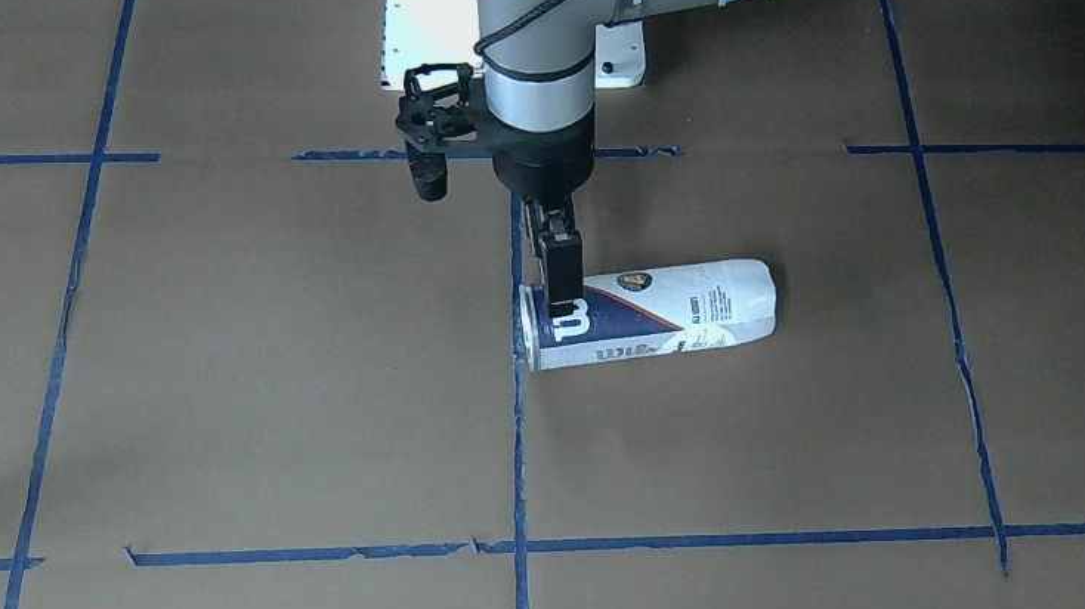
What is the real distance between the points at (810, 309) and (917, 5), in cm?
40.8
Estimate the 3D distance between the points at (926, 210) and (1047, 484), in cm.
29.1
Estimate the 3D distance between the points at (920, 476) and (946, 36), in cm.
50.7
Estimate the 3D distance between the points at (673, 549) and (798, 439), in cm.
15.1
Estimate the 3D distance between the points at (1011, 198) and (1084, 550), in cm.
36.1
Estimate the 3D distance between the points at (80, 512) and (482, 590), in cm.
33.2
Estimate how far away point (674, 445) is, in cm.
87.7
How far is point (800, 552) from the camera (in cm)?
84.4
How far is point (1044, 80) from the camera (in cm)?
106.7
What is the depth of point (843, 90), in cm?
105.1
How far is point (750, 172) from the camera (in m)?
1.002
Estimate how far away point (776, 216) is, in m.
0.977
